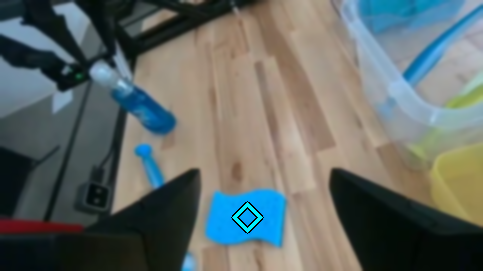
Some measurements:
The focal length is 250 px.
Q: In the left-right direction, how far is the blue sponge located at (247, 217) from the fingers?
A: Left by 1.0 cm
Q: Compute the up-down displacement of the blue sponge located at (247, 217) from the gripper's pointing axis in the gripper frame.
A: Down by 16.0 cm
